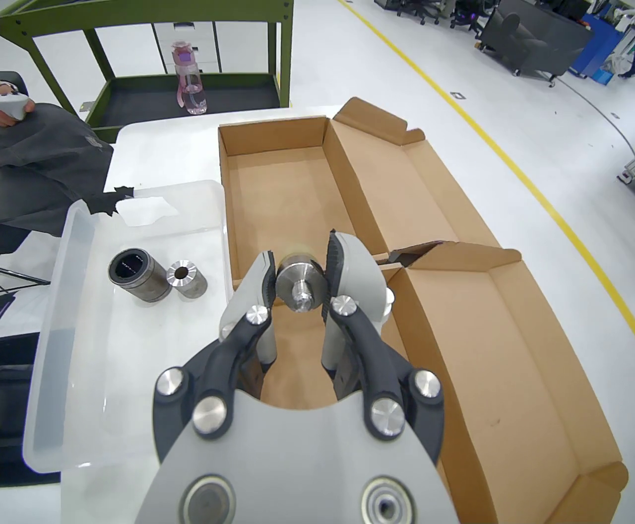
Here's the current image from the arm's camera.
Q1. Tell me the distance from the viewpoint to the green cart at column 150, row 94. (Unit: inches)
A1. approximately 35.0 inches

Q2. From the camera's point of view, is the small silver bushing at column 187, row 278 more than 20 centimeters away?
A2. yes

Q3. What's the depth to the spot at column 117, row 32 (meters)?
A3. approximately 2.123 meters

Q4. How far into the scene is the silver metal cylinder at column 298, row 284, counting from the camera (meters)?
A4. approximately 0.113 meters

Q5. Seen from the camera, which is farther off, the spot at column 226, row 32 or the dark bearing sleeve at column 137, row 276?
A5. the spot at column 226, row 32

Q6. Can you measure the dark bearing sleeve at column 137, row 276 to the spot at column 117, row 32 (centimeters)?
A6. approximately 336.8 centimeters

